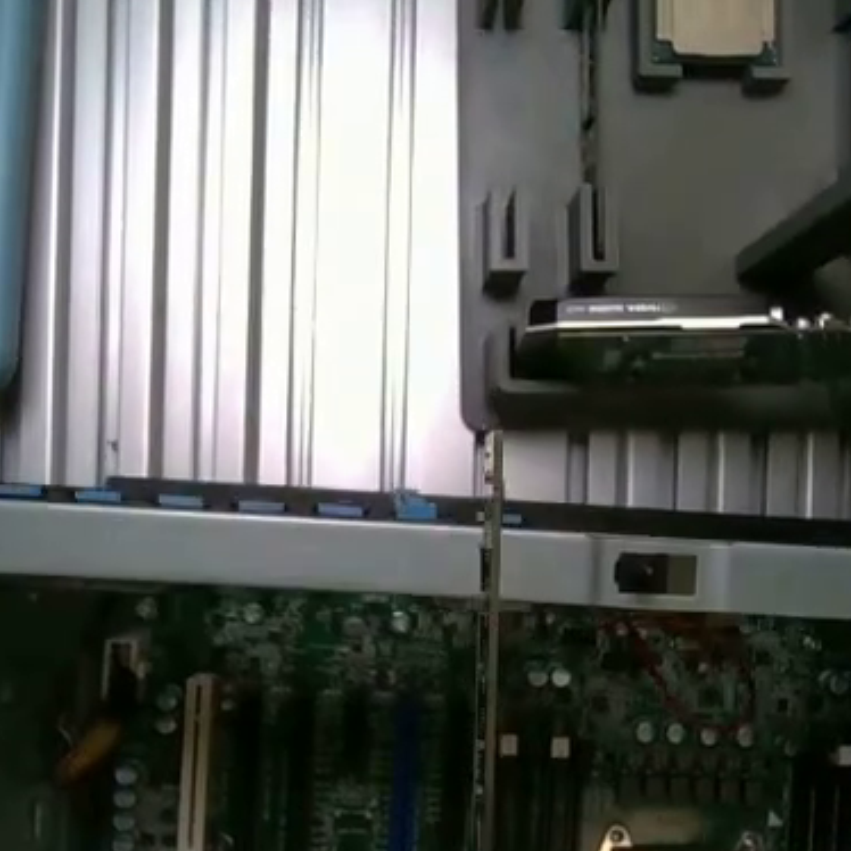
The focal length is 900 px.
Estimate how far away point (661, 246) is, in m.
0.376
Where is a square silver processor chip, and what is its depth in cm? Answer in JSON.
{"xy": [708, 26], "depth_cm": 36.3}
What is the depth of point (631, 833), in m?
0.366
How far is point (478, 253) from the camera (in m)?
0.372
